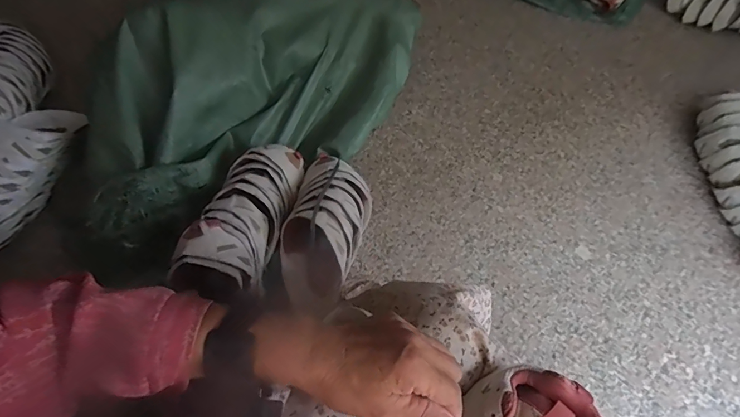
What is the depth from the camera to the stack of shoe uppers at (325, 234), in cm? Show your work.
Opposite edges: (347, 163), (292, 306)
Physical size across the view ≈ 31.6 cm
Size in pixels = √((347 - 292)² + (306 - 163)²) = 153 px
Focal length ≈ 400 px
Distance from the camera = focal length × physical size / size in pixels = 400 × 31.6 / 153 = 82.6 cm
